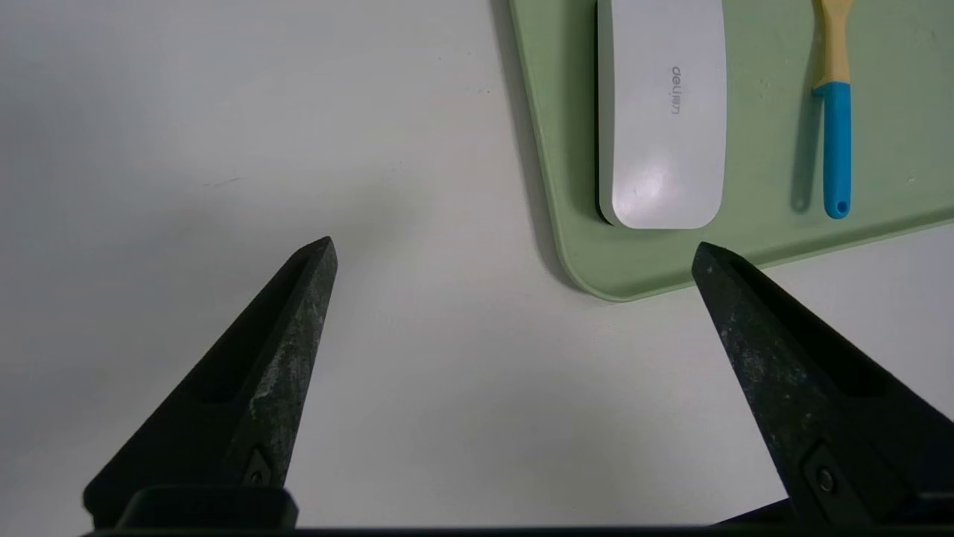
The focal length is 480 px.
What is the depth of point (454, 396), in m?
0.242
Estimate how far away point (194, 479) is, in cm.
6.3
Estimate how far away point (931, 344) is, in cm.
29.9
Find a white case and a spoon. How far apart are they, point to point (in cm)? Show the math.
White case: at (659, 112), depth: about 22.4 cm
Spoon: at (836, 134), depth: about 26.2 cm
Difference in the image plane: about 11.3 cm
Depth difference = 26.2 - 22.4 = 3.8 cm
Straight-line distance = sqrt(difference in the image plane^2 + depth difference^2) = sqrt(11.3^2 + 3.8^2) = 11.9 cm
